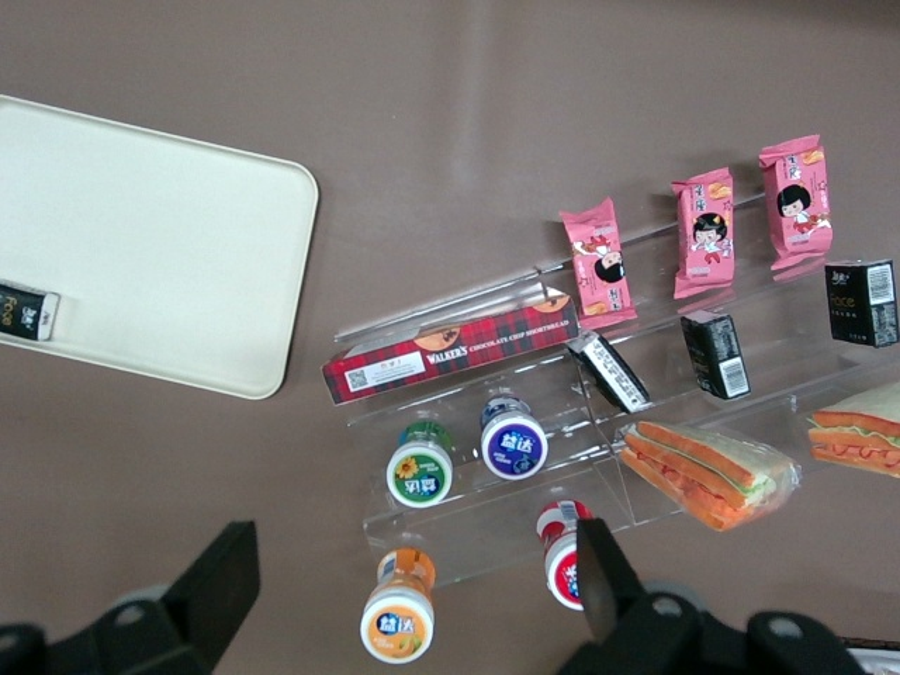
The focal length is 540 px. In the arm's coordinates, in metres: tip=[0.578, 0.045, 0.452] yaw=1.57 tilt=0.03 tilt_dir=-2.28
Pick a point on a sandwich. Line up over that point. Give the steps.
Sandwich: pixel (726, 481)
Where the gripper would land: (456, 355)
Error right in the picture ≈ 0.189 m
Error up in the picture ≈ -0.074 m
Picture right, in the arm's axes = (cos(yaw), sin(yaw)) = (cos(1.57), sin(1.57)) = (0.001, 1.000)
Picture up, in the arm's axes = (-sin(yaw), cos(yaw)) = (-1.000, 0.001)
Move = error right × picture right + error up × picture up = 0.189 × (0.001, 1.000) + (-0.074) × (-1.000, 0.001) = (0.074, 0.189) m
Goal = tip + move = (0.578, 0.045) + (0.074, 0.189) = (0.652, 0.234) m
Length of the move = √(0.074² + 0.189²) = 0.203 m
Lined up to begin with (within 0.02 m)? 0.203 ≥ 0.02, so no
